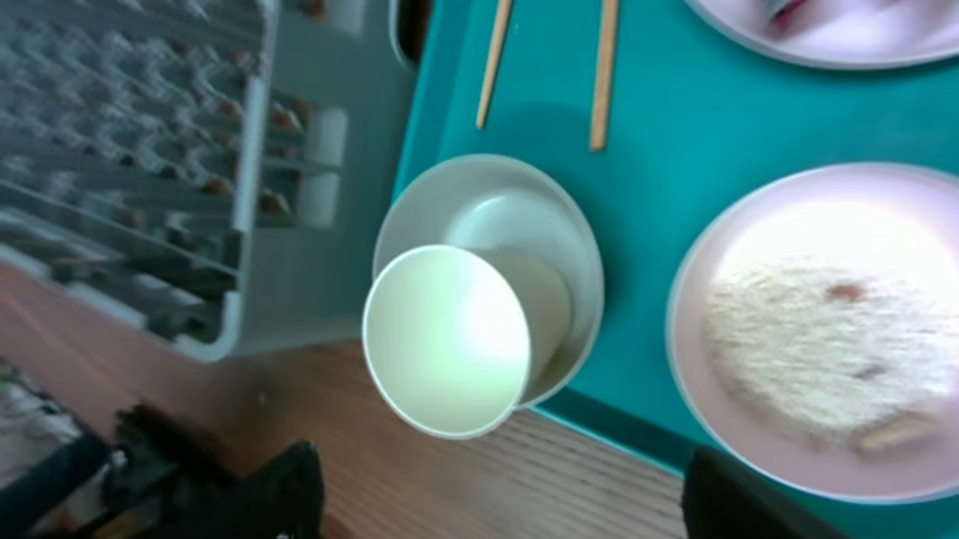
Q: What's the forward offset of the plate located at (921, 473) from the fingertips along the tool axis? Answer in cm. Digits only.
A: 6.5
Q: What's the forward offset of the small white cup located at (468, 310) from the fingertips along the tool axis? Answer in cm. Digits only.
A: 12.2
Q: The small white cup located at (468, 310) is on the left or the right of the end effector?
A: left
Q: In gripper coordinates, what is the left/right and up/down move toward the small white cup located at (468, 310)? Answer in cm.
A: 1.5 to the left, 3.0 down
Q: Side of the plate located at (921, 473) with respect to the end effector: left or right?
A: right
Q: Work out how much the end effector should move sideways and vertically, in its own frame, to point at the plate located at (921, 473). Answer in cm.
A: 14.9 to the right, 6.5 down
